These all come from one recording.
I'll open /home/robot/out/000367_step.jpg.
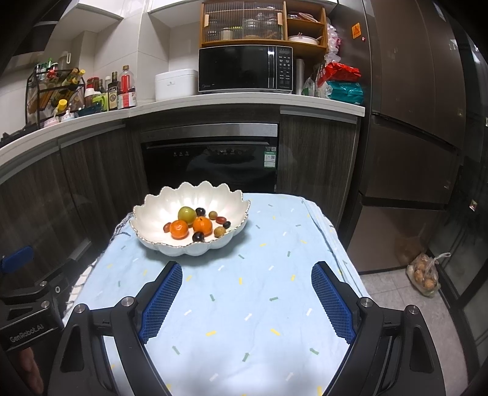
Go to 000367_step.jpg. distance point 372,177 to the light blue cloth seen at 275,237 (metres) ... 0.491
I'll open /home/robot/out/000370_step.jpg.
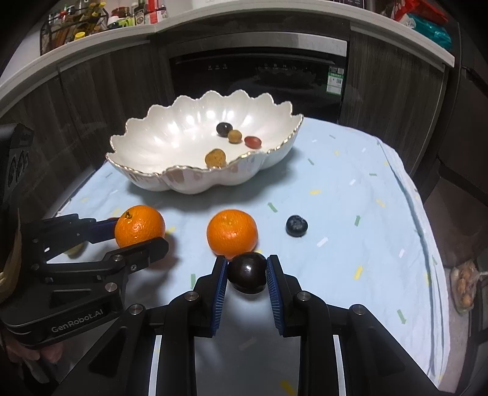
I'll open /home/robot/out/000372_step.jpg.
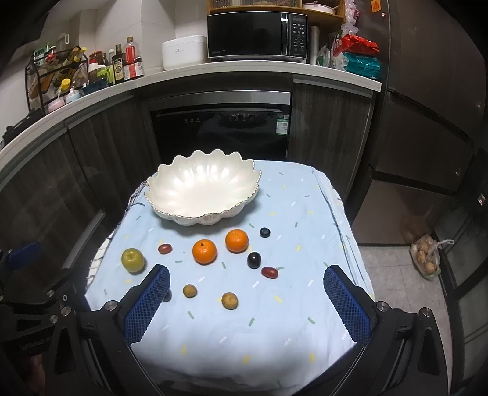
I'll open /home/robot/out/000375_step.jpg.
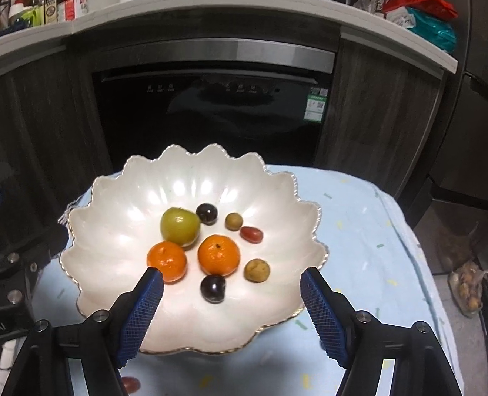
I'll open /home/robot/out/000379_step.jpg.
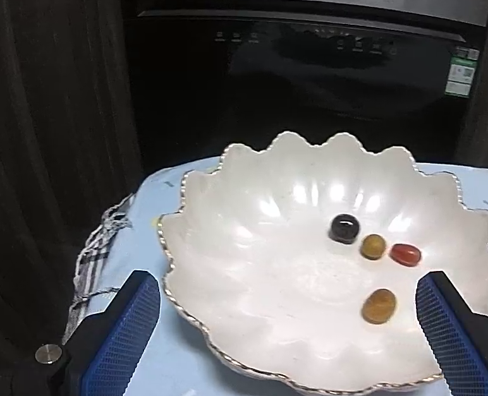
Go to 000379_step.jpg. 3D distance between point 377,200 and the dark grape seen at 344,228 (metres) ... 0.061
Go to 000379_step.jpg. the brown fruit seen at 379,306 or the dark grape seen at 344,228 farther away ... dark grape
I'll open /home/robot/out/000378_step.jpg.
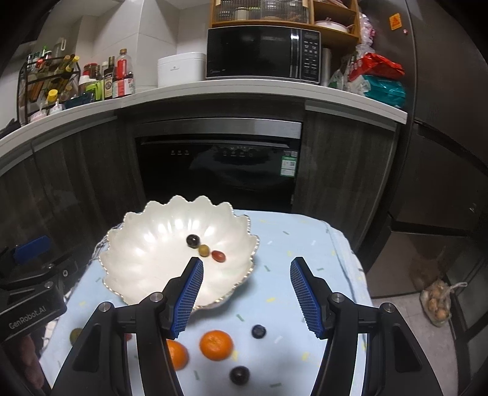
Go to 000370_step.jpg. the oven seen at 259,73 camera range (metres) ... 0.446
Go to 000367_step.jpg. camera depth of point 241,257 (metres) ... 0.373
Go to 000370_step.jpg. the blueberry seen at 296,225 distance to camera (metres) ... 0.172
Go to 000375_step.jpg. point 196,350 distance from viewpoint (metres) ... 0.135
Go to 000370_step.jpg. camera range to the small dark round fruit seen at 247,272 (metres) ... 0.111
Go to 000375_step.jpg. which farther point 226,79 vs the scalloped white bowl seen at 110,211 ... point 226,79
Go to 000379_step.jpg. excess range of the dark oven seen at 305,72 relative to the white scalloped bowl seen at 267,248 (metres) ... 0.217
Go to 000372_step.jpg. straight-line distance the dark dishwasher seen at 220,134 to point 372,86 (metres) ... 0.630
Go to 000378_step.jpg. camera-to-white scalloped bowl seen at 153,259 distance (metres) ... 0.329
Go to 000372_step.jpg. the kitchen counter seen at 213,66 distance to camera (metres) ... 0.496
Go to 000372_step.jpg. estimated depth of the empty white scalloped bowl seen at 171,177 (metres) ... 0.491
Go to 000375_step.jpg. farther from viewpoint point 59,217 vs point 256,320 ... point 59,217
